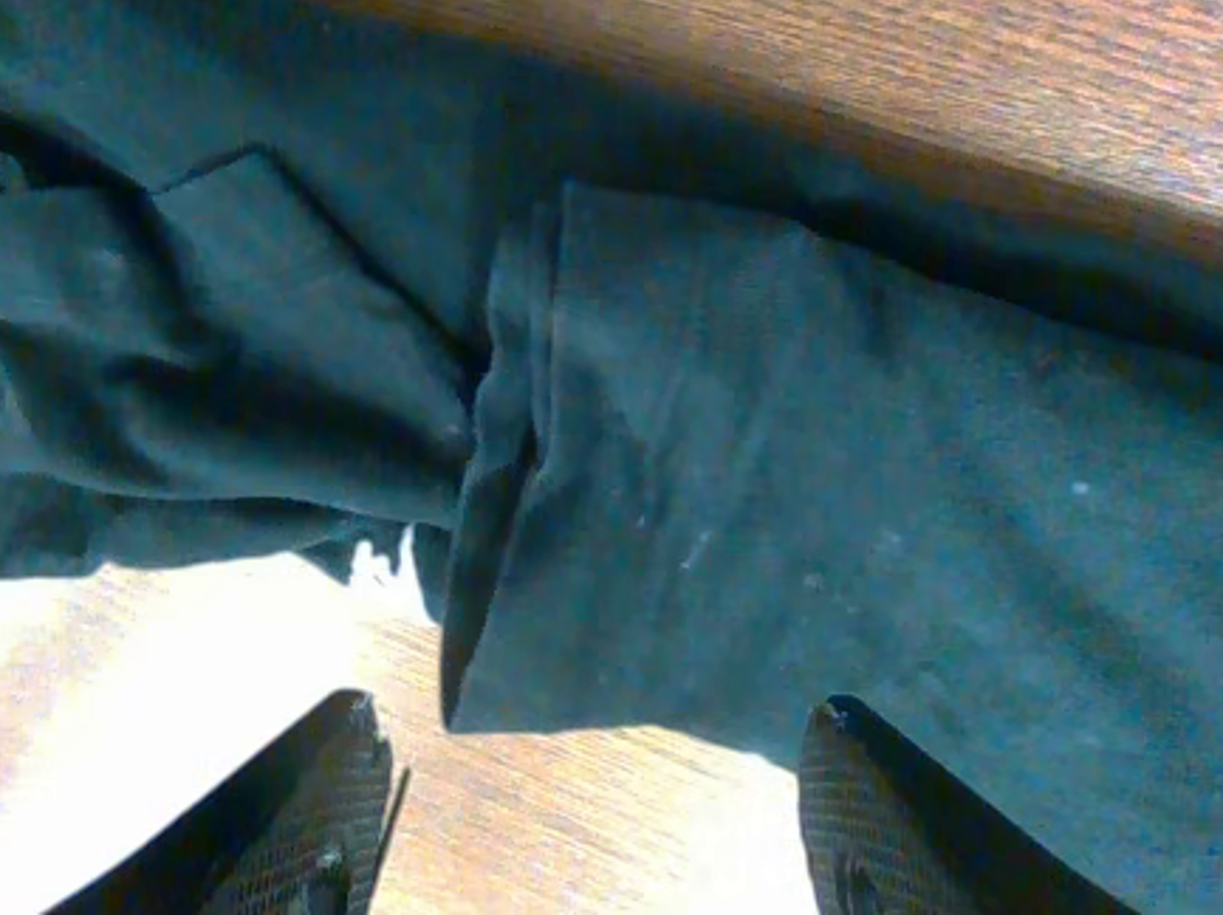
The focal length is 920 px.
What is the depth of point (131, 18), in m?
0.166
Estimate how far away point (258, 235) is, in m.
0.178
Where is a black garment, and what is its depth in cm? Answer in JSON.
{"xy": [803, 481], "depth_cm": 16.1}
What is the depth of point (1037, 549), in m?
0.152
